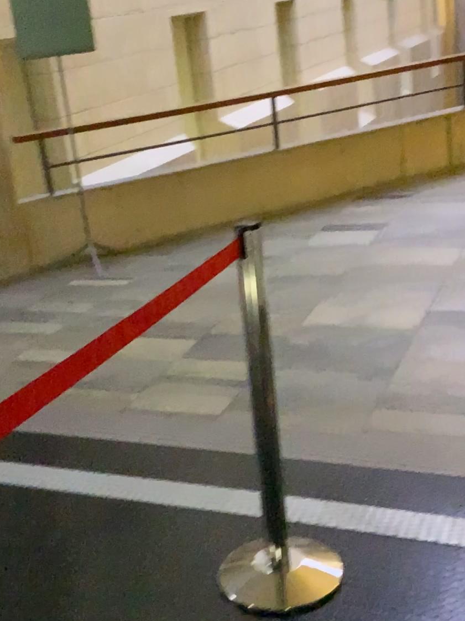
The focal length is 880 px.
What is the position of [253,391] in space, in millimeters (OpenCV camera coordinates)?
(54, 210, 2294)

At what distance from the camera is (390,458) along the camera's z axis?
314cm

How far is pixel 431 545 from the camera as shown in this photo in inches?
102

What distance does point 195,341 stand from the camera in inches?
177

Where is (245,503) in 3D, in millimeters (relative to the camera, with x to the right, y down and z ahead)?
(42, 643, 2954)

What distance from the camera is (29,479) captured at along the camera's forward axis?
10.6ft

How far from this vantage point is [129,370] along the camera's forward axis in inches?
166

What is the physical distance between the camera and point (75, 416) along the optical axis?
3653 mm

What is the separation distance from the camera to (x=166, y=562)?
8.57ft

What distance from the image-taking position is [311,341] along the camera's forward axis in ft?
14.0

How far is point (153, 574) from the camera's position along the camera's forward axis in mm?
2555
